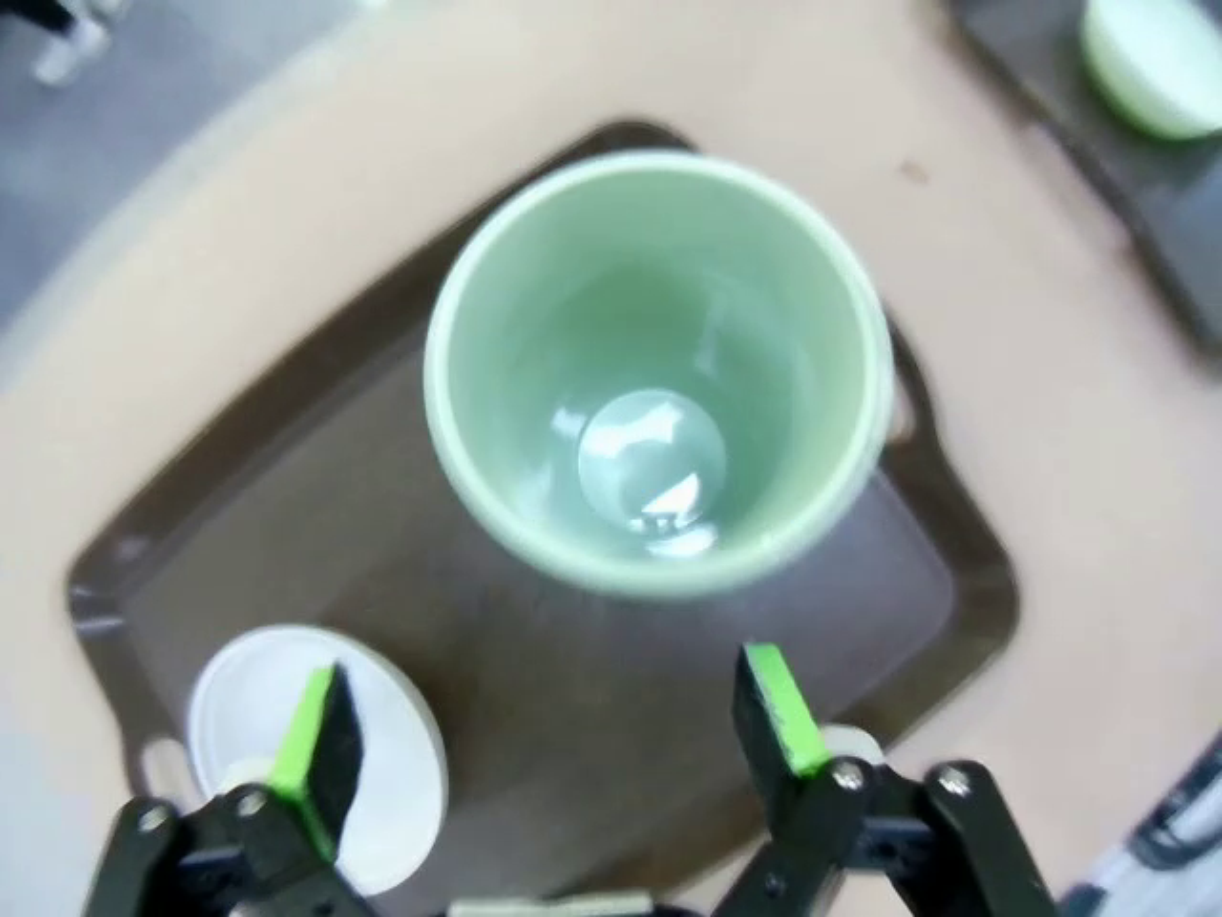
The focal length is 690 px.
How far off is the white bowl seen at (249, 688) from whoever took this picture?
1: 16.2 in 2: 10.1 in

2

Is the pale green cup seen at (659, 344)'s width bigger than 2 in?
1: No 2: Yes

2

Of the pale green cup seen at (659, 344) and the dark tray seen at (308, 507), which lies nearer to the camera?
1: the pale green cup 2: the dark tray

1

